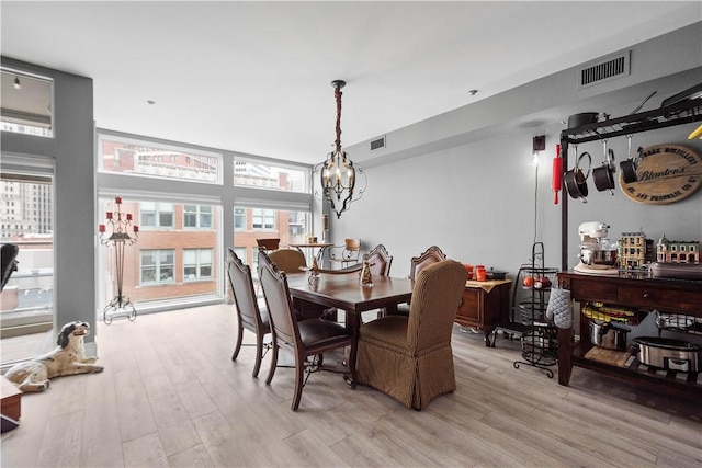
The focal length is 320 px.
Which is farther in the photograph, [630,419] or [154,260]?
[154,260]

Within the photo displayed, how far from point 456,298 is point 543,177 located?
2.20 metres

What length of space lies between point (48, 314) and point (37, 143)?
1.67 meters

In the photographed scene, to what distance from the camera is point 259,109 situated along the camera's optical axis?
3.90 metres

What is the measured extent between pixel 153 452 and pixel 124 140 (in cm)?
459

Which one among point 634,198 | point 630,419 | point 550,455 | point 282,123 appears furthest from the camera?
point 282,123

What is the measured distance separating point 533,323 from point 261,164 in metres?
5.28

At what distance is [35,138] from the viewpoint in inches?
115

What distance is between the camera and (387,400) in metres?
2.25

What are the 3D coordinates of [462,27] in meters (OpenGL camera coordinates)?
(0.84, 1.56, -2.39)

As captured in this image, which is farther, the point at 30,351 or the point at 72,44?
the point at 30,351

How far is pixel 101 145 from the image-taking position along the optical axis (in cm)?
456

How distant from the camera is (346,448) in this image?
5.73 ft

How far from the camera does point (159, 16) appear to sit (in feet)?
7.40

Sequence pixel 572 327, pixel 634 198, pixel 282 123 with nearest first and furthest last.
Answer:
pixel 572 327
pixel 634 198
pixel 282 123

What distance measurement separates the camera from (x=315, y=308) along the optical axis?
3568mm

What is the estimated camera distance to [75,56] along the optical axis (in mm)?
2752

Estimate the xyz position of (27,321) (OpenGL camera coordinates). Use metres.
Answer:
(-3.28, -0.89, -3.21)

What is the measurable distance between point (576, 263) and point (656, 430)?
1726 millimetres

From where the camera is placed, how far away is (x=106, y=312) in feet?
14.8

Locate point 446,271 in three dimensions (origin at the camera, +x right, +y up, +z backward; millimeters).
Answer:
(641, -249, -2109)

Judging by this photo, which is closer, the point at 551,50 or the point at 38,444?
the point at 38,444

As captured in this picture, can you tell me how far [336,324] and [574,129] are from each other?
2.43 metres
